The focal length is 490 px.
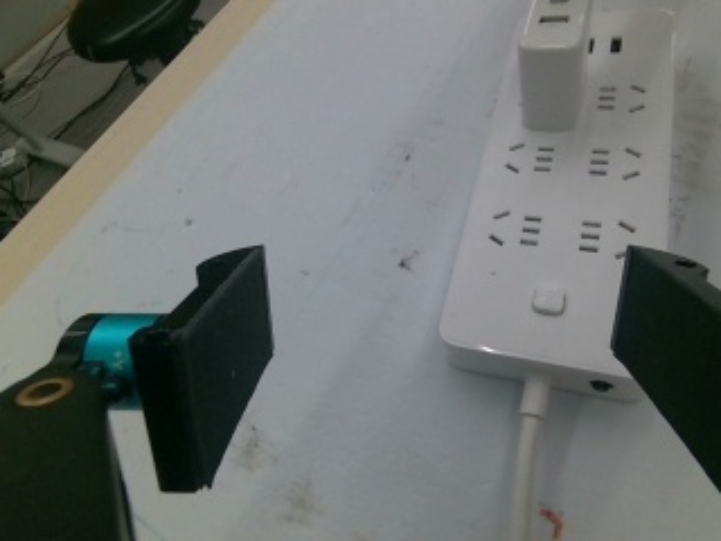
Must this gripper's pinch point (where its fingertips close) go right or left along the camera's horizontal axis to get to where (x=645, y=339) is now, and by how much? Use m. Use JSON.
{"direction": "right", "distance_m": 0.038}

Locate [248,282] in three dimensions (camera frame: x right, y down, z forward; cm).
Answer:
(-2.1, 0.2, 9.6)

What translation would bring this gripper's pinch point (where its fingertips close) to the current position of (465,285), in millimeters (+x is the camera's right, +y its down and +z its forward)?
(27, 4, 101)

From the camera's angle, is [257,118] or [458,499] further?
[257,118]

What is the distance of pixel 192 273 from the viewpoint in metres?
0.307

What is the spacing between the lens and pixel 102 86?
1.794 m

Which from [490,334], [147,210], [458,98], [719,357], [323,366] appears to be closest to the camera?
[719,357]

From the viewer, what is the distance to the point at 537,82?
0.218 metres

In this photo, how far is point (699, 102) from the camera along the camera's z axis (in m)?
0.254

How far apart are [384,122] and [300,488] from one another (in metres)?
0.223

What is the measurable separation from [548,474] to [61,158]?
5.651 feet

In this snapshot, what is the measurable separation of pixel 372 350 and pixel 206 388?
169mm

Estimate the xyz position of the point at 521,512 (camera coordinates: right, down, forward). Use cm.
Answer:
(6.1, 9.1, 17.9)

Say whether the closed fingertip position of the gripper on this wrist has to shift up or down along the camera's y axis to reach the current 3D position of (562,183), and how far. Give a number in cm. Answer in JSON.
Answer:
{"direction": "up", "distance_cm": 4.3}

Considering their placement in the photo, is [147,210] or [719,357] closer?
[719,357]

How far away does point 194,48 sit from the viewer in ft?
1.492

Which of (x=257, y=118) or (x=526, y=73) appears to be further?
(x=257, y=118)

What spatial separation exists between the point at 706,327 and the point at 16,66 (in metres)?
2.627

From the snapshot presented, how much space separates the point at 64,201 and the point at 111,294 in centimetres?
13.2

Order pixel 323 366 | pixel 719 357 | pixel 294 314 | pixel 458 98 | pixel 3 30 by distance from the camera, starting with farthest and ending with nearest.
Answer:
pixel 3 30
pixel 458 98
pixel 294 314
pixel 323 366
pixel 719 357

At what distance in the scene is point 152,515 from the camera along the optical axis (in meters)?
0.238

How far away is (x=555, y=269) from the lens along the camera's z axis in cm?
20.2

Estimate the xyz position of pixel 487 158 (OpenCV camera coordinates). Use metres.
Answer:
(0.065, -0.056, 0.243)

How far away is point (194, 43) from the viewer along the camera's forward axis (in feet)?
1.504

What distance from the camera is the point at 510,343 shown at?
0.193 metres

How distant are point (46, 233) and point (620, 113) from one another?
0.400 metres

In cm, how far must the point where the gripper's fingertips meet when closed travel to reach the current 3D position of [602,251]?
12.3
